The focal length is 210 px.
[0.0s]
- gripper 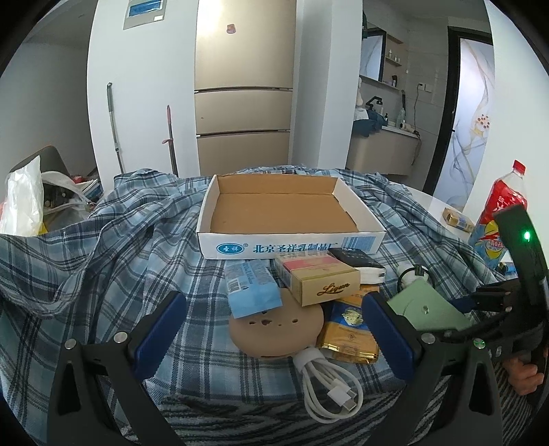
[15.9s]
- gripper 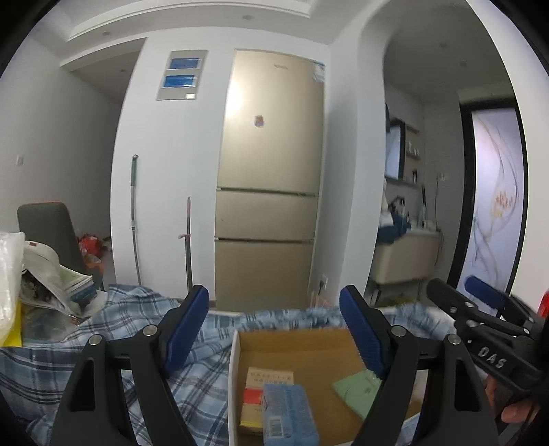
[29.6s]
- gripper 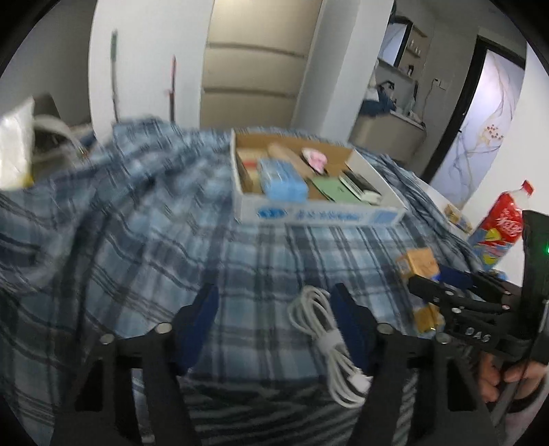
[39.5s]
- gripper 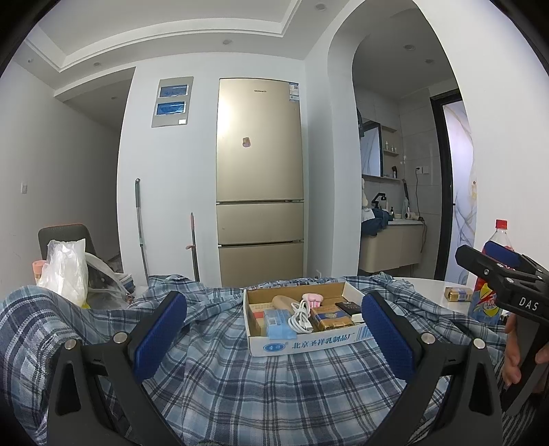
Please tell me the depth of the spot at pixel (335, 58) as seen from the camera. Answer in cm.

Roughly 122.4 cm.

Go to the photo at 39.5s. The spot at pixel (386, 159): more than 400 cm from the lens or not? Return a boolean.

False

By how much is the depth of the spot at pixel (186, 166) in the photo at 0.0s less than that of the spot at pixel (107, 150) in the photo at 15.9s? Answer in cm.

87.6 cm.

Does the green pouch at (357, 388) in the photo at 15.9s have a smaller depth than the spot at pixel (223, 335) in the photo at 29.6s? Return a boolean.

False

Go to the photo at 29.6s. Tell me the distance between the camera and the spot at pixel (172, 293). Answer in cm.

Roughly 15.3 cm.

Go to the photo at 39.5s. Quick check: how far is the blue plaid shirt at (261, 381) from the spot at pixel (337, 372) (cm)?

Roughly 10.7 cm.

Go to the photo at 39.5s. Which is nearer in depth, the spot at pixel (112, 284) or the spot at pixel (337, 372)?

The spot at pixel (337, 372).

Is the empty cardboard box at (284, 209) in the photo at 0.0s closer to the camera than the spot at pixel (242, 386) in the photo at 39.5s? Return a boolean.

False

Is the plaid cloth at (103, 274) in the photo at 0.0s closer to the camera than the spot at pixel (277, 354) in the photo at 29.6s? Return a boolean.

False

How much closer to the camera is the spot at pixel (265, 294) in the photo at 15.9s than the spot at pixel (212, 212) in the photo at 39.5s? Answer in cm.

51.7 cm.

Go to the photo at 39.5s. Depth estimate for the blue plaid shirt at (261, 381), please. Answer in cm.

Roughly 22.7 cm.

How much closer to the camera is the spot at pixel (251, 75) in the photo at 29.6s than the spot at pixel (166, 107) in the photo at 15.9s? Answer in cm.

40.8 cm.

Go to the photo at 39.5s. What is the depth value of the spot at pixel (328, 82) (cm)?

Roughly 130.5 cm.

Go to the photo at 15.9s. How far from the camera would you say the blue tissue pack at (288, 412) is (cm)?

Roughly 13.4 cm.

